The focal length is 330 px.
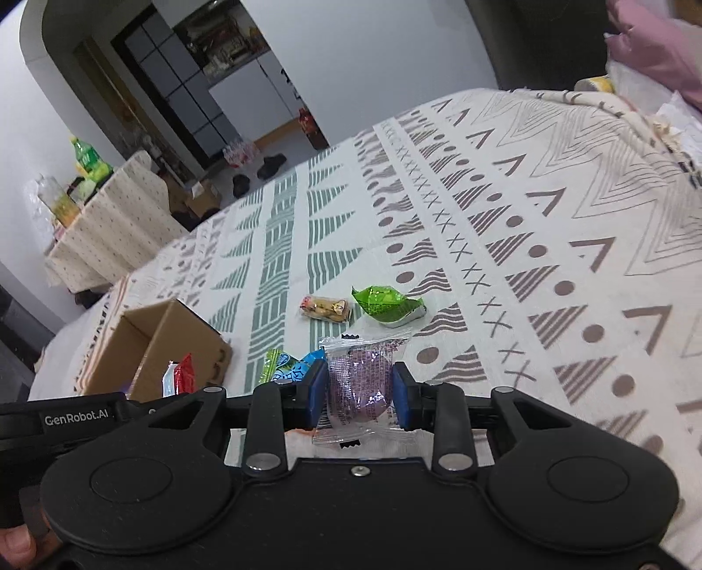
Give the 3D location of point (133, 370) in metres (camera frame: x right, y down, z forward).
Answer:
(-0.302, 0.109, 0.351)

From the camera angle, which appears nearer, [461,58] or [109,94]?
[461,58]

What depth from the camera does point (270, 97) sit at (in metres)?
2.277

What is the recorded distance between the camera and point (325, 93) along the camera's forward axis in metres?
1.303

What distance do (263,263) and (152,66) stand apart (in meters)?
3.333

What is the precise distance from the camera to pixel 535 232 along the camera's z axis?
26.5cm

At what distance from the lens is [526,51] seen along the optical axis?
1.432 ft

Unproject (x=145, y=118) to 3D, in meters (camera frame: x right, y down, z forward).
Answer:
(-2.192, -1.740, 2.477)

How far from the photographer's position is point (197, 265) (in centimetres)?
58.9

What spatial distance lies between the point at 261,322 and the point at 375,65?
136.1cm

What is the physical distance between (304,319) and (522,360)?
21.6 cm

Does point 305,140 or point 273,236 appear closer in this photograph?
point 273,236

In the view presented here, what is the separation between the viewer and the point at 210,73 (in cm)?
213.5

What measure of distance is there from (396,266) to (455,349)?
11.8cm

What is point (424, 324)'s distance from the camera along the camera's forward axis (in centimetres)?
26.5

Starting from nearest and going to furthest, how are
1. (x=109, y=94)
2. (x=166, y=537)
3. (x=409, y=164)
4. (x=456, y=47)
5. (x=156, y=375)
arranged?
(x=166, y=537) < (x=156, y=375) < (x=409, y=164) < (x=456, y=47) < (x=109, y=94)

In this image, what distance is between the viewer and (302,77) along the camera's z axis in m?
1.232

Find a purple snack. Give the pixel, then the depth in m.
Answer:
(360,382), 0.128 m
